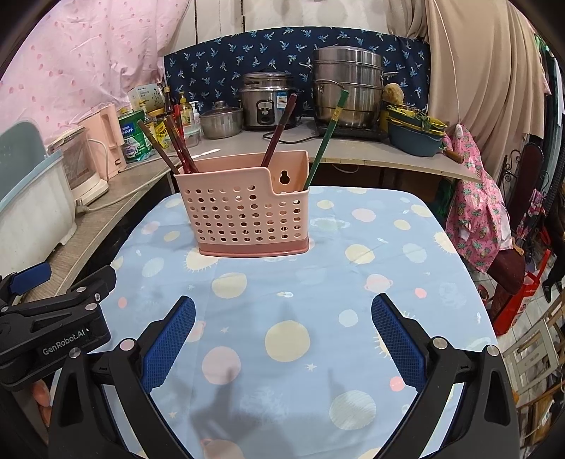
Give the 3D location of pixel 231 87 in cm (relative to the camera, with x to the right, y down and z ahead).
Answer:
(-28.5, -80.6, 95.6)

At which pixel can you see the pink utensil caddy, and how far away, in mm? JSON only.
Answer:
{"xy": [247, 215], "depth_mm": 300}

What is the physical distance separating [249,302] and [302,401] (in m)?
0.145

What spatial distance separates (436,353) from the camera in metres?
0.053

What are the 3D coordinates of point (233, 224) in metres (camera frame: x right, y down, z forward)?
(-0.074, -0.018, 0.315)

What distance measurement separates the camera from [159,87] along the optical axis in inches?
34.86

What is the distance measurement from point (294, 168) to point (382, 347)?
27.3 centimetres

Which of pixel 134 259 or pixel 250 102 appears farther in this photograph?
pixel 250 102

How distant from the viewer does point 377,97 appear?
2.124ft

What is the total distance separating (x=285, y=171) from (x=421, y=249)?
27.0cm

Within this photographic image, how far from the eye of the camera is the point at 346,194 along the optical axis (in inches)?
18.93

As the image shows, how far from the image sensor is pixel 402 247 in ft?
1.110

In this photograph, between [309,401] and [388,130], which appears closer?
[309,401]

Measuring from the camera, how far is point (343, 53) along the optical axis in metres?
0.534

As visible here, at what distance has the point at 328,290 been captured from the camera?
0.940 ft

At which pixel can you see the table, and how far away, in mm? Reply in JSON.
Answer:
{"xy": [441, 282], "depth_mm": 272}

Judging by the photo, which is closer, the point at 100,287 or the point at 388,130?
the point at 100,287

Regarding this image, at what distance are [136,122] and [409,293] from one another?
963 millimetres

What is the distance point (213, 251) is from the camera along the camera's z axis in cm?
35.1
